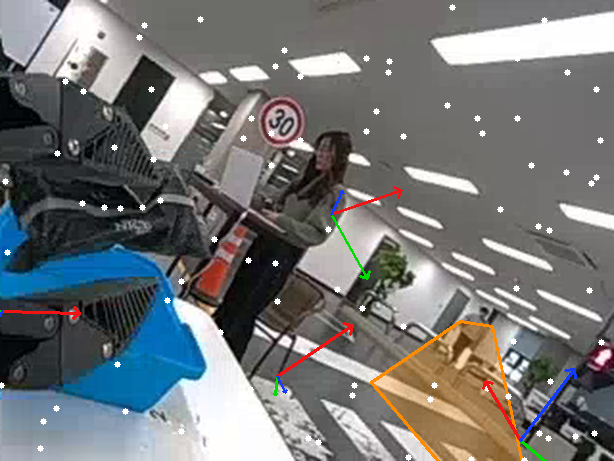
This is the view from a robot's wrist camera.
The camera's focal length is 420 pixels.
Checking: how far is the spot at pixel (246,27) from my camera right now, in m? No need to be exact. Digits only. 4.6
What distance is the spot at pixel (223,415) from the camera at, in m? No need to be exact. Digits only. 0.5
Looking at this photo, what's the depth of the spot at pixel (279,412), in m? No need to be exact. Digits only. 2.5
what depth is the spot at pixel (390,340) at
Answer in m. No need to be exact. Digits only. 6.9
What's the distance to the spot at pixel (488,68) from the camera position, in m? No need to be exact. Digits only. 3.1
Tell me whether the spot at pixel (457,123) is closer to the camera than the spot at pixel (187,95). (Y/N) Y
